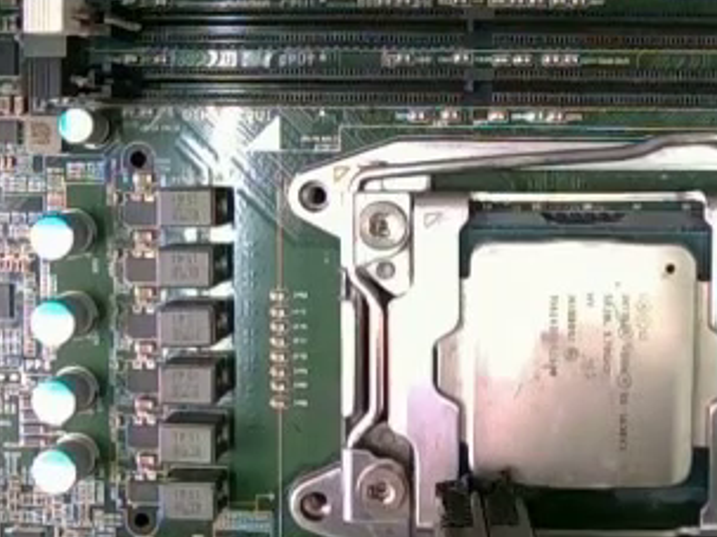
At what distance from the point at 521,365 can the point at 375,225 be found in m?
0.034

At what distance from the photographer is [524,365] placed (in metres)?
0.159

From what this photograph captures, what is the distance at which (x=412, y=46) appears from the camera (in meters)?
0.161

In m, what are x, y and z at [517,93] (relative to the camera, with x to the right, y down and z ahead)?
(0.028, -0.030, 0.159)

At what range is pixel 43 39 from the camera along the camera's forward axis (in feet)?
0.502

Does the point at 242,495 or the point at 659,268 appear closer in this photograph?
the point at 659,268

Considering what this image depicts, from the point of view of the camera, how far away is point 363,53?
163mm

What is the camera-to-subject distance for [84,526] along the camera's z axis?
180 mm

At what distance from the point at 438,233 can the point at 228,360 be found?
45 mm

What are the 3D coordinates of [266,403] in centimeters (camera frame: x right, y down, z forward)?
(-1.6, 2.4, 17.3)

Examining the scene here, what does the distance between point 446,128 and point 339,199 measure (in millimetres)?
23

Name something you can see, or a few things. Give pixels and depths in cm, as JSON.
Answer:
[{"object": "lowered cpu cover", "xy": [403, 330], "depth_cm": 16.2}]

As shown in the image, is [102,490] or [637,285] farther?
[102,490]

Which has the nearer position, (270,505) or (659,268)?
(659,268)

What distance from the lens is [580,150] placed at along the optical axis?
157 mm

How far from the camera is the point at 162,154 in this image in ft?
0.558

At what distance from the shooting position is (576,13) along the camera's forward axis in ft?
0.515

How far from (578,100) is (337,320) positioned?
0.058 m
